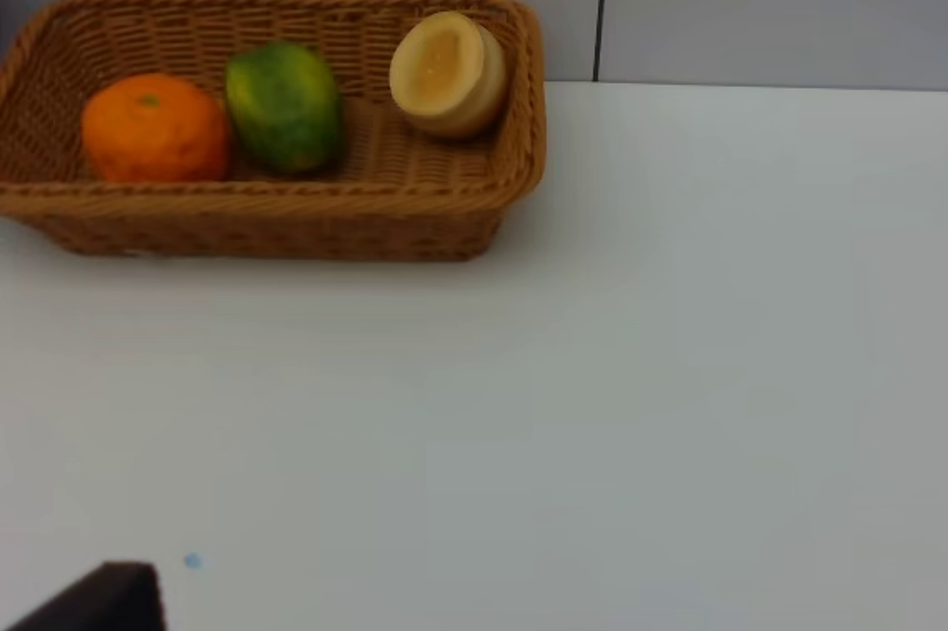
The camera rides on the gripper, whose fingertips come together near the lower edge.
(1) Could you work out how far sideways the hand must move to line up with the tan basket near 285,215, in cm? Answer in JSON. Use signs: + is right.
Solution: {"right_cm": -11.8}
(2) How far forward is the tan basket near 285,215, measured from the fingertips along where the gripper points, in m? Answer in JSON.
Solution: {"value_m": 0.362}
